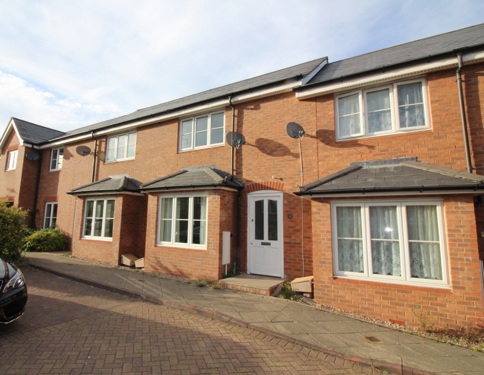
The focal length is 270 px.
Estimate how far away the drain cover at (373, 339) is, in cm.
437.1
